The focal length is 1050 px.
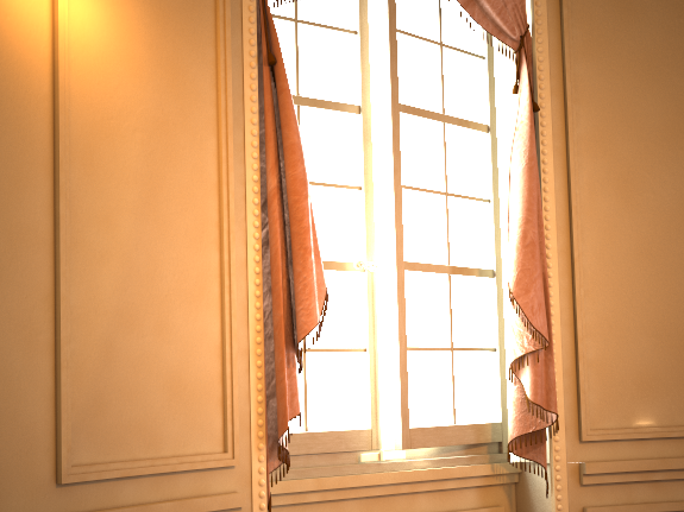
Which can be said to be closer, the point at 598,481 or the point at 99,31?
the point at 99,31

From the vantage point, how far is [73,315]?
9.58 ft

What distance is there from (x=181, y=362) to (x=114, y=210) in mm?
511

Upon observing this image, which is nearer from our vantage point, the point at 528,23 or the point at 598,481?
the point at 598,481

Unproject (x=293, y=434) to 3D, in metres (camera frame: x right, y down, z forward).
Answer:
(-0.18, 0.65, 3.80)

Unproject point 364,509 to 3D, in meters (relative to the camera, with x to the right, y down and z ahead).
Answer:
(0.09, 0.96, 3.95)

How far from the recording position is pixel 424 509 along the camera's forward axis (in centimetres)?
411

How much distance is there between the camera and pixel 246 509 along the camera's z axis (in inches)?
133

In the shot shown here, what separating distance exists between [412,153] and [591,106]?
841 mm

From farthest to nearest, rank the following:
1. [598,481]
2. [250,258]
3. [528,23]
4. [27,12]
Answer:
[528,23]
[598,481]
[250,258]
[27,12]

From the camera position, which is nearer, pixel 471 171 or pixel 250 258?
pixel 250 258

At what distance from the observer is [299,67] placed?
4043 mm

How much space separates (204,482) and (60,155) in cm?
109

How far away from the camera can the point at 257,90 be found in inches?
142

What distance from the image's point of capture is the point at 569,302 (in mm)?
4280

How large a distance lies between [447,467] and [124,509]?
1598mm

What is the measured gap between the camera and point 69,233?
2919mm

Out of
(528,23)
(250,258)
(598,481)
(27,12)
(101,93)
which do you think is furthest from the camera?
(528,23)

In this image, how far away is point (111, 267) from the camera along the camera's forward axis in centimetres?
306

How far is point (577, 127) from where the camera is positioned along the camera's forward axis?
440 centimetres

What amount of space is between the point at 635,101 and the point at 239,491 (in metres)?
2.40

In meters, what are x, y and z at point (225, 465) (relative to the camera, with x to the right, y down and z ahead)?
(-0.37, 0.66, 3.30)

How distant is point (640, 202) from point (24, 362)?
107 inches
